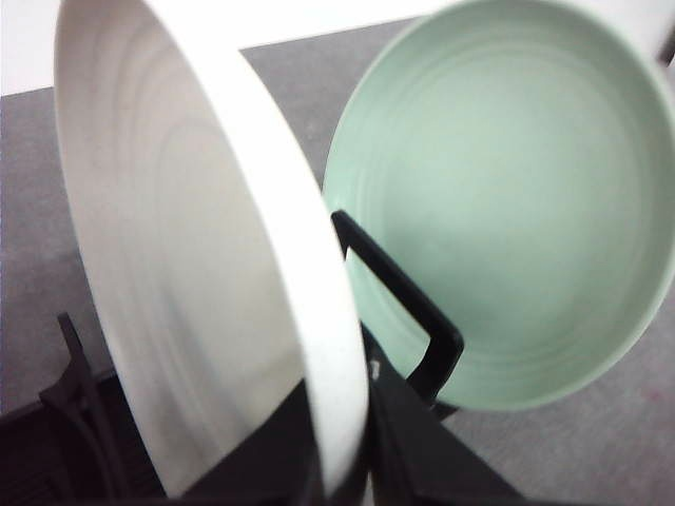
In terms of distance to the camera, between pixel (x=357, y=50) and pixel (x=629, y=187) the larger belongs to pixel (x=357, y=50).
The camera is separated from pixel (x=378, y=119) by 29.3 cm.
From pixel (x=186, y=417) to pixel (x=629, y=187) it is 21.8 cm.
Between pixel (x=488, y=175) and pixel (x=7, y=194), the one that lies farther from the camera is pixel (x=7, y=194).
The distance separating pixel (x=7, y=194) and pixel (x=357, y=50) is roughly 42.8 cm.
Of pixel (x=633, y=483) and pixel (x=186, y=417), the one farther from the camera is pixel (x=633, y=483).
